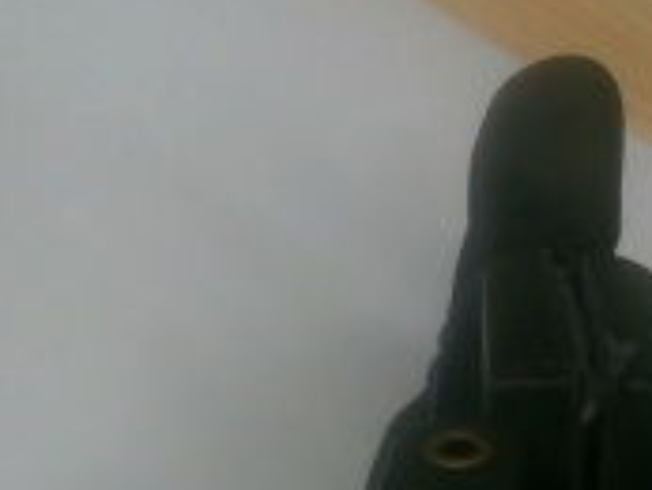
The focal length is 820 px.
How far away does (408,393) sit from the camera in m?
0.20

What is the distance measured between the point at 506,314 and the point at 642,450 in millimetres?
22

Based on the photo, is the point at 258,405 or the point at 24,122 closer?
the point at 258,405

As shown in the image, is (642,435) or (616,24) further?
(616,24)

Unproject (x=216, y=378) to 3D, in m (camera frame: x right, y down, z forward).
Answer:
(-0.026, 0.033, 0.209)

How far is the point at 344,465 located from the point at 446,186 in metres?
0.09

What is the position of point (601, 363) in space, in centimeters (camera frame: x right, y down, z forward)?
(2.9, 1.3, 8.3)

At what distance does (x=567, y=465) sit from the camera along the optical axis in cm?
7.8

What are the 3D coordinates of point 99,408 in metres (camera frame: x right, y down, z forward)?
(-0.052, 0.039, 0.206)

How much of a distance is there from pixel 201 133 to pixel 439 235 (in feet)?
0.25

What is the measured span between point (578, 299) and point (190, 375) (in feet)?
0.44

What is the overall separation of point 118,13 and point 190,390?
136 mm

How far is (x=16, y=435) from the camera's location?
7.99 inches

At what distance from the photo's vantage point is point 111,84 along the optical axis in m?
0.27

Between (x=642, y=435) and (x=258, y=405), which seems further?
(x=258, y=405)

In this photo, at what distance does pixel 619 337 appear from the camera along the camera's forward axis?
0.278ft

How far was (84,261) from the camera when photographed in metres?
0.23

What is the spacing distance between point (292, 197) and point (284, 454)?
7.5cm

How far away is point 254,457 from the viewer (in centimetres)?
19.8

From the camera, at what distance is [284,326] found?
217 mm

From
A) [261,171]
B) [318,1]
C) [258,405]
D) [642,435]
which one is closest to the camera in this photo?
[642,435]

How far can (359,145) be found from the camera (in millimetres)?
249

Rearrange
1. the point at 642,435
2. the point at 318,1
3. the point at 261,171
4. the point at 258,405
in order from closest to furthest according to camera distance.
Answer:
1. the point at 642,435
2. the point at 258,405
3. the point at 261,171
4. the point at 318,1
